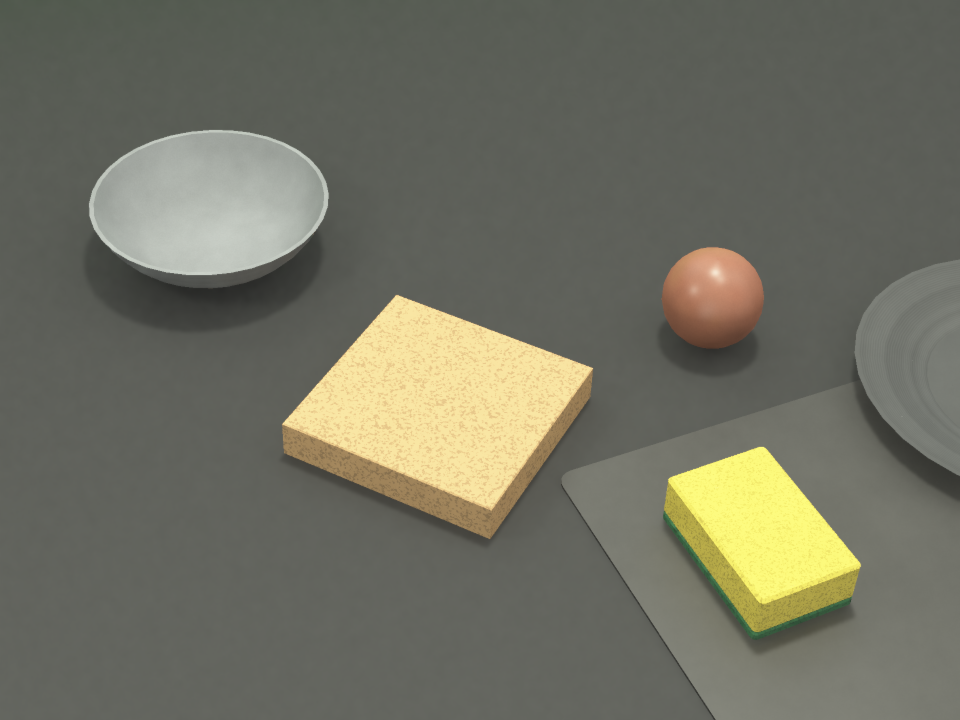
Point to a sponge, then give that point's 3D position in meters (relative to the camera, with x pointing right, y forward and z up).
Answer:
(760, 542), at (0.159, 0.977, -0.103)

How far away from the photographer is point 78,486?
1.043m

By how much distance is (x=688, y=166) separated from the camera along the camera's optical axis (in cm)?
130.1

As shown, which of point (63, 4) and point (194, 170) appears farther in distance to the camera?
point (63, 4)

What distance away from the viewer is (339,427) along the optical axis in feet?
3.440

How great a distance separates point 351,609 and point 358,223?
0.353 metres

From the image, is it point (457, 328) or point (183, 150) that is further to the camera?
point (183, 150)

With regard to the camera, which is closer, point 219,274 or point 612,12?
point 219,274

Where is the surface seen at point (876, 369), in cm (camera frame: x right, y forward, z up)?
(25.7, 111.6, -0.6)

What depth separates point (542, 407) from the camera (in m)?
1.067

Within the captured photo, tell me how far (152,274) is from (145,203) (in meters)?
0.104

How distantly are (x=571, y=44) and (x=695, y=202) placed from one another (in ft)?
0.740

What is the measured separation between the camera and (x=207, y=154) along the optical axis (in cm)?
124.4

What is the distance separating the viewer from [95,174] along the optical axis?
1272mm

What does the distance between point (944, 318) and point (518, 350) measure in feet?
0.974

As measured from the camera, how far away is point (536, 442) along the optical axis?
3.426ft

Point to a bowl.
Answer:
(209,207)

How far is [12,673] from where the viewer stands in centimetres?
94.0

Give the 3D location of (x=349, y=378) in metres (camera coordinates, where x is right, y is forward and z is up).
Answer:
(-0.082, 1.081, -0.012)
